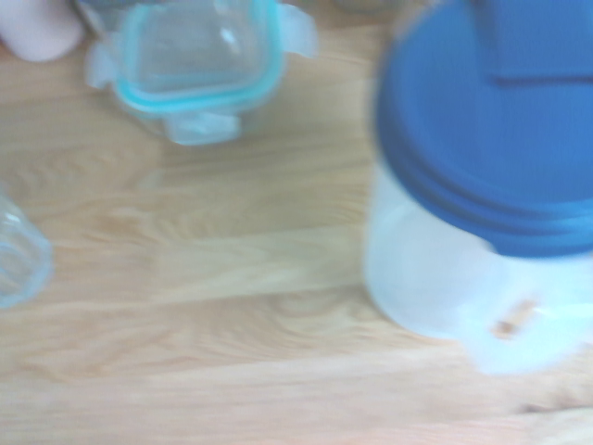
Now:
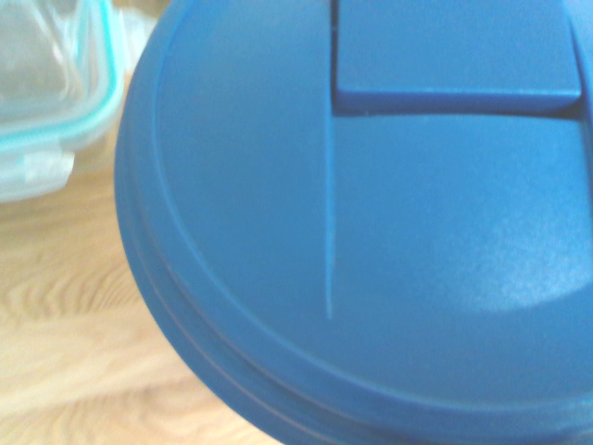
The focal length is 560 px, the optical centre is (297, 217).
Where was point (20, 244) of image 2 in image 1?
[188, 182]
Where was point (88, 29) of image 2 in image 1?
[257, 21]
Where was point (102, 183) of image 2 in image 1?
[250, 142]
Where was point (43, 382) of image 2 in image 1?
[199, 282]
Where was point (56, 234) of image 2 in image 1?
[214, 177]
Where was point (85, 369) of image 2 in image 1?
[230, 277]
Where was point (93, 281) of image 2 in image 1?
[239, 214]
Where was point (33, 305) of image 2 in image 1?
[195, 227]
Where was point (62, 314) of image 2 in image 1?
[215, 236]
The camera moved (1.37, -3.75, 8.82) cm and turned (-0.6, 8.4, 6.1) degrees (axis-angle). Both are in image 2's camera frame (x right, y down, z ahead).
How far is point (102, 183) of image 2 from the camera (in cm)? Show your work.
Same point in image 1: (250, 142)
Lens distortion: small
Without the rotation = (250, 142) rotated by (0.6, -8.4, -6.1) degrees = (157, 144)
Shift in x = 157 - 102 = 55 px
Pixels from centre = 157 - 297 = -140 px
Depth = (focal length * move right - pixels from centre * move ahead) / shift = (560 * 1.37 - (-140) * 8.82) / 55 = (767.2 - (-1234.8)) / 55 = 2002 / 55 = 36.4 cm
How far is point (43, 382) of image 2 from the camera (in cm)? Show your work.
Same point in image 1: (199, 282)
Lens distortion: small
Without the rotation = (199, 282) rotated by (0.6, -8.4, -6.1) degrees = (119, 293)
Shift in y = 293 - 382 = -89 px
Pixels from centre = 293 - 217 = 76 px
Depth = (focal length * move down - pixels from centre * move ahead) / shift = (560 * (-3.75) - 76 * 8.82) / (-89) = (-2100 - 670.32) / (-89) = -2770.32 / (-89) = 31.1 cm
